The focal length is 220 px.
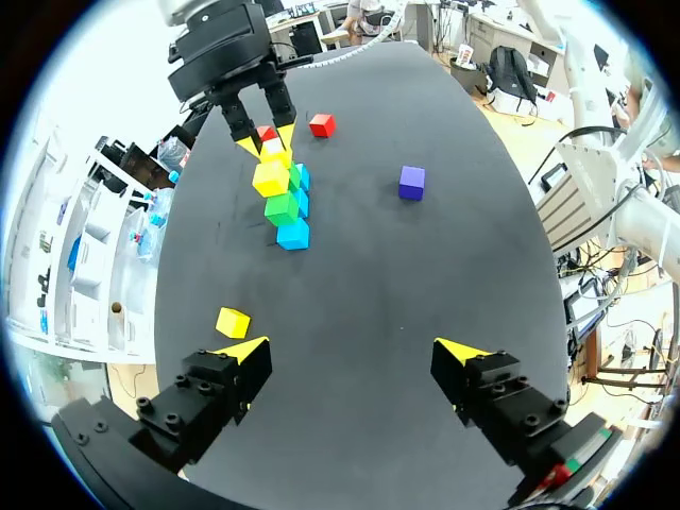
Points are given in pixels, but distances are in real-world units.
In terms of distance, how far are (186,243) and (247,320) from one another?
0.699 ft

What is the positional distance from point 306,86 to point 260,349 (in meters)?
0.565

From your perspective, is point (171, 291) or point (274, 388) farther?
point (171, 291)

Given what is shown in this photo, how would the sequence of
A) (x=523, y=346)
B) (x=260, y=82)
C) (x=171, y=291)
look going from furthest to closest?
1. (x=171, y=291)
2. (x=523, y=346)
3. (x=260, y=82)

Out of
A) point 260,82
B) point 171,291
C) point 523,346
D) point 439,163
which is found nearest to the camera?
point 260,82

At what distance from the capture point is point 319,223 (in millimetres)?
290

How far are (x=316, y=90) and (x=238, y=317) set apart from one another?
0.485m

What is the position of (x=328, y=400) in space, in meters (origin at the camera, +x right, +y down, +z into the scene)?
(-0.025, 0.163, 0.223)

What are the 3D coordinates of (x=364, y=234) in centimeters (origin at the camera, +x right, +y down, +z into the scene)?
(1.8, -3.1, 27.4)

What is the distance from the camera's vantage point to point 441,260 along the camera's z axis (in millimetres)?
248

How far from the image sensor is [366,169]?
0.304 meters

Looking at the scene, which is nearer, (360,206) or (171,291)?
(360,206)

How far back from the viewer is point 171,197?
1020 millimetres

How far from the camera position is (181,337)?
280mm

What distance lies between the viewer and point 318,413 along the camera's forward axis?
0.219m

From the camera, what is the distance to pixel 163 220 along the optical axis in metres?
0.865

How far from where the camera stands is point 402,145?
307 millimetres

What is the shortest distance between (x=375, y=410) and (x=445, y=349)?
0.177 m

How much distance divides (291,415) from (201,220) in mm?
353

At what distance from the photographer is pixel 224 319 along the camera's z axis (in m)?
0.243

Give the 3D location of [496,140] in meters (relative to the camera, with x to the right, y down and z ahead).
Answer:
(0.252, -0.205, 0.284)

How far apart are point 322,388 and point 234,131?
0.306 metres

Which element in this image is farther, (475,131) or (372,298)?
(475,131)
